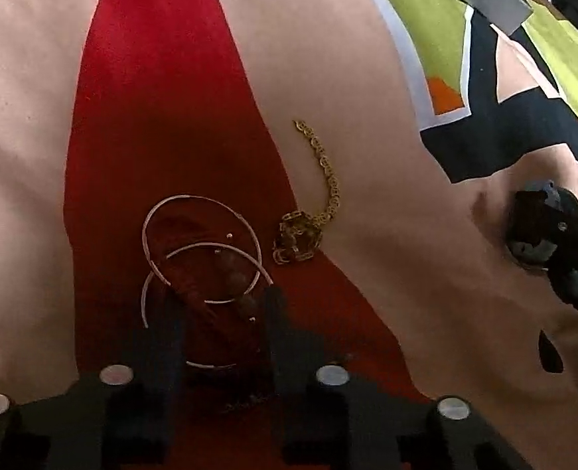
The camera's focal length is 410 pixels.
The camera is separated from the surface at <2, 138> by 0.10 m.
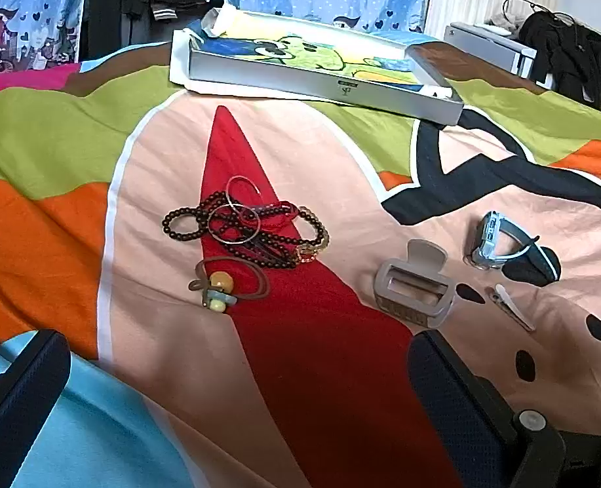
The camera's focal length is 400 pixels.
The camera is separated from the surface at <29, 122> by 0.36 m.
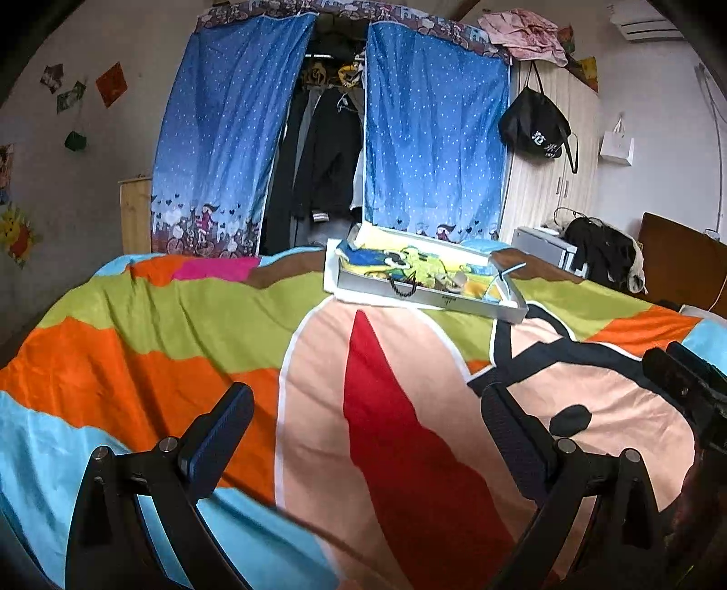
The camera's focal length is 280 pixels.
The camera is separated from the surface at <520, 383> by 0.38 m.
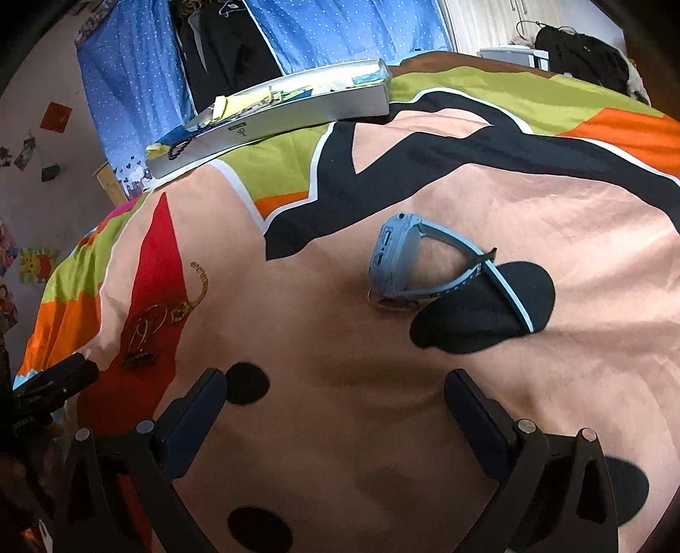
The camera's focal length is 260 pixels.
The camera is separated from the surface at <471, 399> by 0.08 m.
